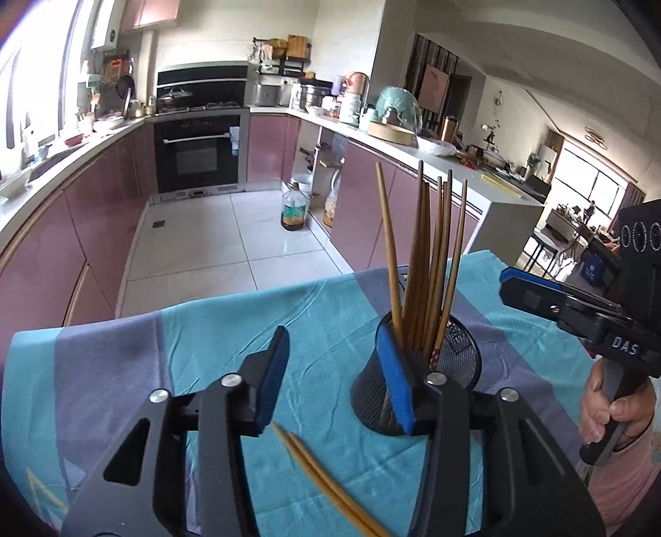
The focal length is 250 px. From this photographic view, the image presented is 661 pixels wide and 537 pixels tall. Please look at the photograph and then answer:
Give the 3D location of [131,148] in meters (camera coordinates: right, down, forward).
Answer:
(-1.422, -0.836, 1.231)

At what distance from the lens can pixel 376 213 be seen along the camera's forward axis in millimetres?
1090

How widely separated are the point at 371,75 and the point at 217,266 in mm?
1567

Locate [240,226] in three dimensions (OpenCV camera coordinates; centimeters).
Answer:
(-65.7, -28.5, 172.5)

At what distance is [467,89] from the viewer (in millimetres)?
2914

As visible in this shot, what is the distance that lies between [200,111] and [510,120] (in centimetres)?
499.8

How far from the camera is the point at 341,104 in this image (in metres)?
1.480

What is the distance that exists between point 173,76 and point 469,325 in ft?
8.783

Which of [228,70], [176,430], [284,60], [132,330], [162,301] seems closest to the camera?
[176,430]

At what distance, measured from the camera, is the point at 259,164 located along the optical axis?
2080 millimetres

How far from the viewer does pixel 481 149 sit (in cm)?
215.8

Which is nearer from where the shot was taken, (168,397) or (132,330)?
(168,397)

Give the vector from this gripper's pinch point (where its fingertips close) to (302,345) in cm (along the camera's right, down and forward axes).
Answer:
(-3.2, 5.0, 13.6)

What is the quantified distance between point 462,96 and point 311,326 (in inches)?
174.41

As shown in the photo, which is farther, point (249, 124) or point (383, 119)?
point (249, 124)

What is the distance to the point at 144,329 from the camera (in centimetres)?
21.9

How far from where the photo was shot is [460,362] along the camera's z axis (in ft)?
0.586

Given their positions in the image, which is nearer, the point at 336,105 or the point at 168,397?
the point at 168,397

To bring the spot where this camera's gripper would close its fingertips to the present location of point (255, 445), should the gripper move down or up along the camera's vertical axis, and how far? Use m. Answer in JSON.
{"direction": "down", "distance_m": 0.119}

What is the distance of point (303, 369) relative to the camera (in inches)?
9.59

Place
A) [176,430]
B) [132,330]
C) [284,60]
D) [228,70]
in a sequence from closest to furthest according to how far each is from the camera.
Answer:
[176,430], [132,330], [228,70], [284,60]

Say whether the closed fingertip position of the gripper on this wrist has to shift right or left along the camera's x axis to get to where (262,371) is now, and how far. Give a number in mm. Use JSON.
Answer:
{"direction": "left", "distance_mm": 24}

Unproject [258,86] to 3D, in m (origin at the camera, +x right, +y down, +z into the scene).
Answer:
(-0.632, -1.544, 1.702)

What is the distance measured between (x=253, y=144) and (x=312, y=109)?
0.670m

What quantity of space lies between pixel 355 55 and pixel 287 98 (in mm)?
836

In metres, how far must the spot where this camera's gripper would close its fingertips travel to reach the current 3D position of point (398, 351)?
0.044

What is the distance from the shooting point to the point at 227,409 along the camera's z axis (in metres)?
0.062
